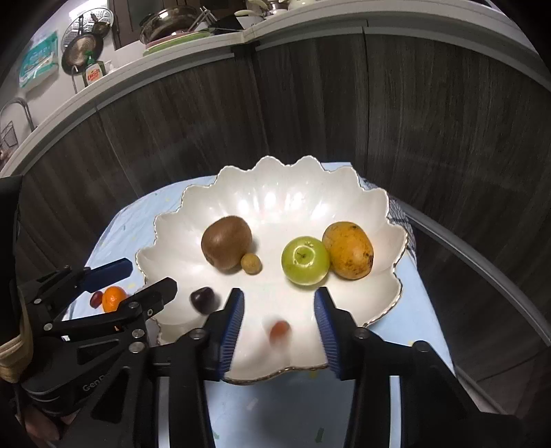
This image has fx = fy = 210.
Looking through the camera, the kiwi at pixel column 226, row 242 is about 22 cm away.
Of the small tan fruit at pixel column 250, row 264 and the green apple at pixel column 305, row 260, the one sitting further away is the small tan fruit.
The dark plum at pixel column 202, row 299 appears at a camera distance of 20 cm.
Judging by eye, the light blue cloth at pixel column 417, row 310 is 17 cm from the camera.
The mango at pixel column 349, row 250 lies at roughly 19 cm from the camera.
Between the white scalloped bowl at pixel column 207, row 200 and pixel column 298, row 361, the greater distance from the camera belongs to the white scalloped bowl at pixel column 207, row 200.
Pixel column 347, row 95 lies at roughly 32 cm from the camera.
